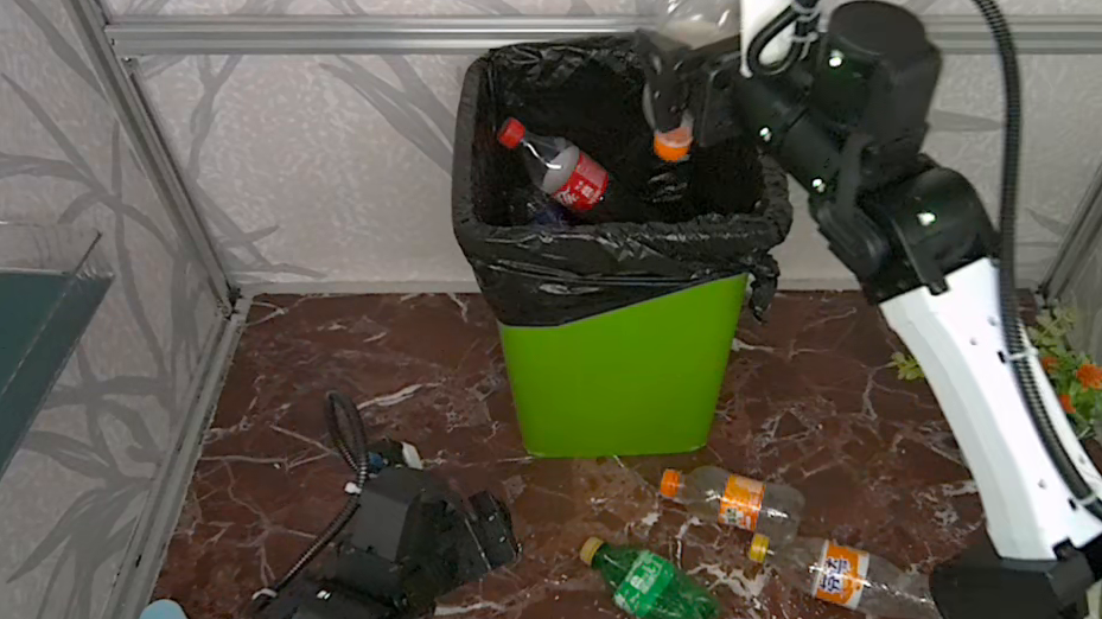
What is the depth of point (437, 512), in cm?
66.8
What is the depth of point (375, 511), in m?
0.644
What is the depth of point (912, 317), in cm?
54.2
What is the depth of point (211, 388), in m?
1.165
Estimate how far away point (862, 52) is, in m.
0.496
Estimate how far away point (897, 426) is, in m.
1.093
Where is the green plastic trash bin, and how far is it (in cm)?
(644, 377), 95.7 cm
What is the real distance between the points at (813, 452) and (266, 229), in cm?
79.2
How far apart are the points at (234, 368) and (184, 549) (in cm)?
26.6
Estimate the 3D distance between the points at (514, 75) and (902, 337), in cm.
55.9
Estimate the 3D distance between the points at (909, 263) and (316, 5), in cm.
74.8
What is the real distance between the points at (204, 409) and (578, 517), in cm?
52.0
